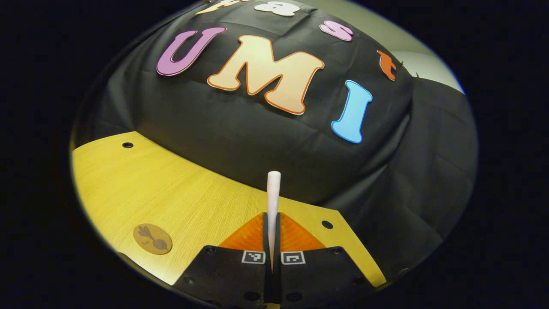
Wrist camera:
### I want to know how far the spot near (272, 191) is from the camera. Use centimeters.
13.8 cm

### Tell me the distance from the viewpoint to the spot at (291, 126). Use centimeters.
45.3 cm

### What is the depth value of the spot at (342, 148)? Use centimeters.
49.5 cm

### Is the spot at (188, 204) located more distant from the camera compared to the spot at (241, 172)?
no

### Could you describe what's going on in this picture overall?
A wide, circular fisheye view shows a gripper with orange-edged fingers holding a pale, slender stick in front of a yellow wooden surface. Behind it hangs dark cloth decorated with colourful letters, including a purple U, a tan M and a blue I. The area outside the round view is black.

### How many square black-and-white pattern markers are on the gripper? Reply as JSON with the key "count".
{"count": 2}

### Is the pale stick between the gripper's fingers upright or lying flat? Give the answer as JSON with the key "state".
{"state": "upright"}

